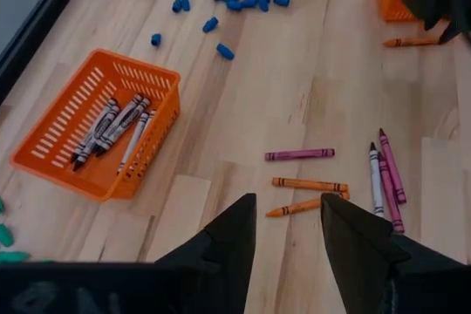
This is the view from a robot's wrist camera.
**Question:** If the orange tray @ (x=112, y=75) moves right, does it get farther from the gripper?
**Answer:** Nope.

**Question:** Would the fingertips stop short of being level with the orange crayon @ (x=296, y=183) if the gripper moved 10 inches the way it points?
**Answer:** Nope.

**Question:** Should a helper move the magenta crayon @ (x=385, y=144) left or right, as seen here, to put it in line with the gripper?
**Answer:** Left.

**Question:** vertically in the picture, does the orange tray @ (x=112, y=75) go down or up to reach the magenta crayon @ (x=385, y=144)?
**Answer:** Down.

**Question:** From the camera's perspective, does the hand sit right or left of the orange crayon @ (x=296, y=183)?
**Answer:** Left.

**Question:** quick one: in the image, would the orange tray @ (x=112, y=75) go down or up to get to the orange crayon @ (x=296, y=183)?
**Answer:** Down.

